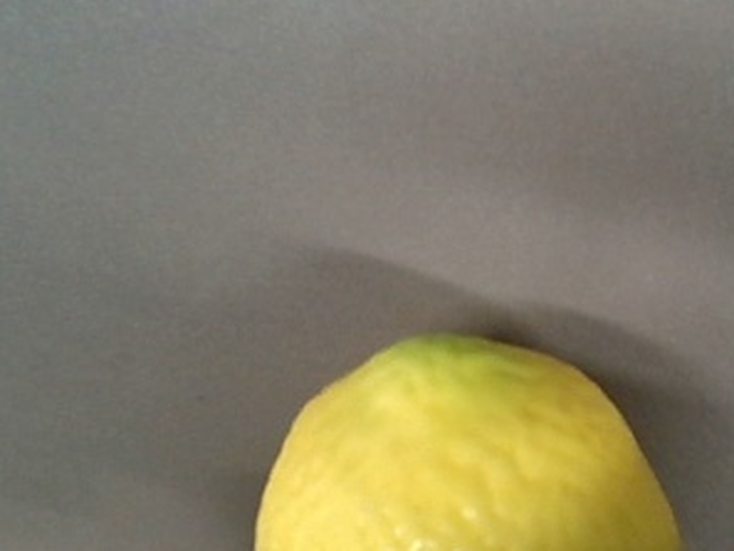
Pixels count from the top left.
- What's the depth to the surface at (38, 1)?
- 168 mm.
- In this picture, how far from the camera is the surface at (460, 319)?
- 169 mm.
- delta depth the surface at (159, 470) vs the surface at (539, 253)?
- 28 mm.
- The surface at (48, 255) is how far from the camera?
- 182 mm.
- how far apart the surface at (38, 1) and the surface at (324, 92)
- 50 mm.
